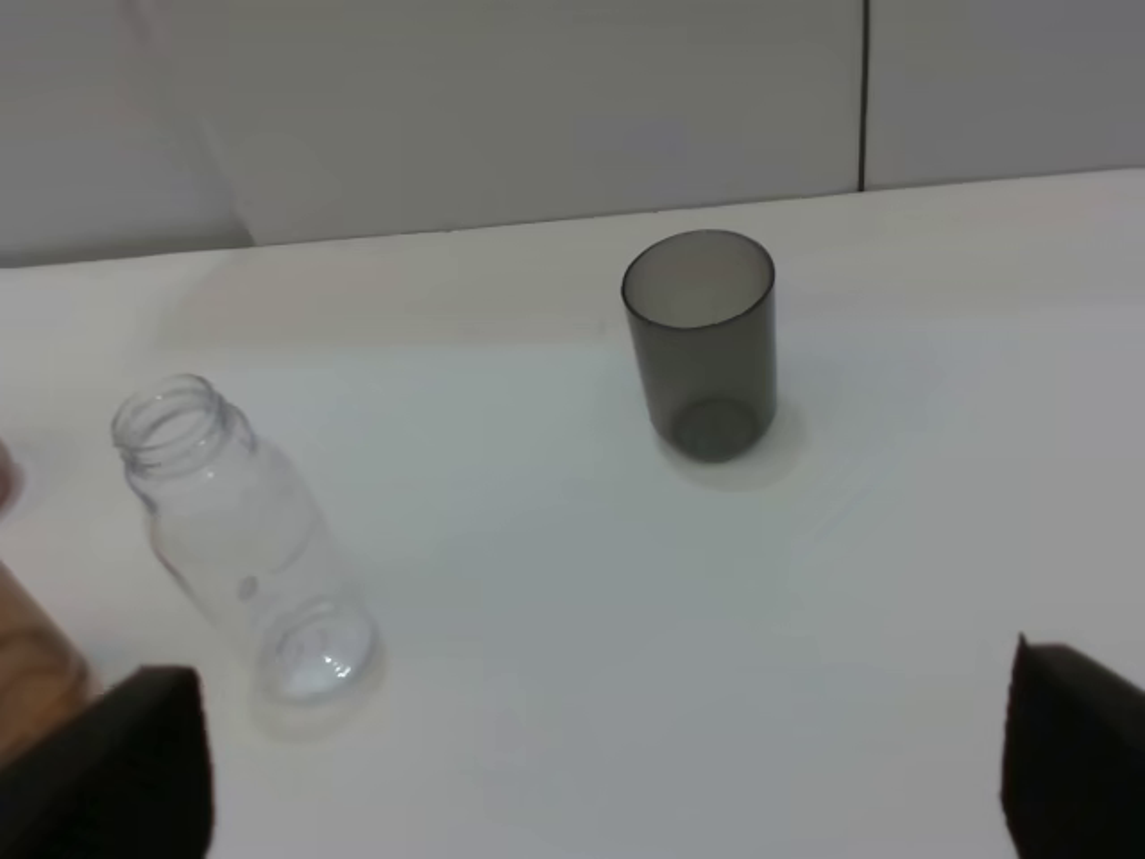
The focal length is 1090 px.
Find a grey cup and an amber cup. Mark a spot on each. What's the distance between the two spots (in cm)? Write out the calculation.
Grey cup: at (702, 342), depth ~ 48.5 cm
Amber cup: at (27, 688), depth ~ 47.6 cm
Difference across the image ~ 32.9 cm
Depth difference = 48.5 - 47.6 = 0.9 cm
Straight-line distance = sqrt(difference across the image**2 + depth difference**2) = sqrt(32.9**2 + 0.9**2) = 32.9 cm
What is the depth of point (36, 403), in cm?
69.8
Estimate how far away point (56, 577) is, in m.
0.592
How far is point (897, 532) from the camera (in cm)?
52.0
